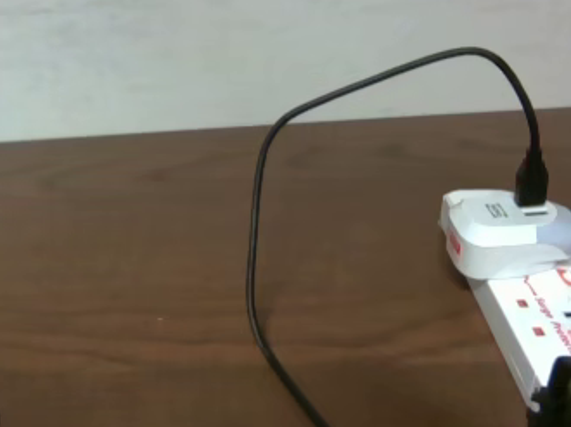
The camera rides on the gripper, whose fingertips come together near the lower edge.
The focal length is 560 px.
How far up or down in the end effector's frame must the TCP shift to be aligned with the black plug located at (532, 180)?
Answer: 0.05 m down
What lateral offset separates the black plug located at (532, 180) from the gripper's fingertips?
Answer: 0.16 m to the right
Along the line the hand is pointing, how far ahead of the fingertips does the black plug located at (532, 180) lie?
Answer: 0.23 m
